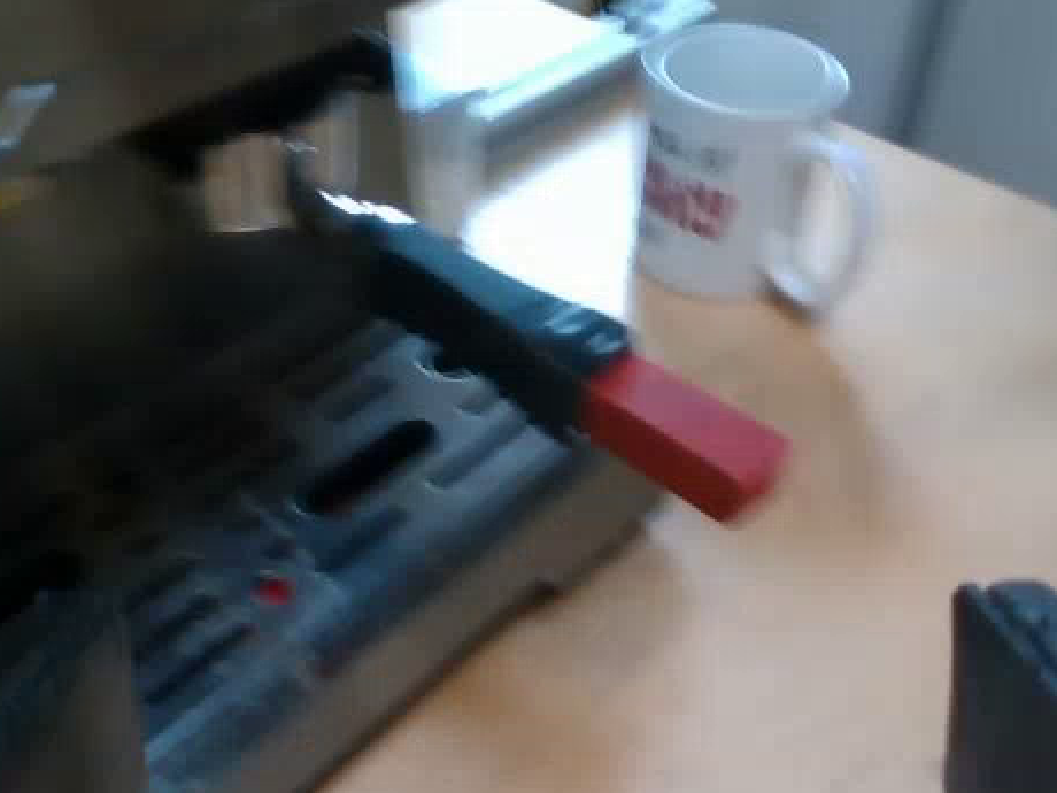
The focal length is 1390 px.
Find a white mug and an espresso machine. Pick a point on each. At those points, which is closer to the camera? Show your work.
White mug: pixel (711, 141), depth ~ 56.4 cm
Espresso machine: pixel (134, 518), depth ~ 41.9 cm
Compare the depths: 41.9 < 56.4
Answer: espresso machine
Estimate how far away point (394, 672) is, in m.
0.40
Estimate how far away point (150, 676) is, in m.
0.37
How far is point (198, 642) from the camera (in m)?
0.38
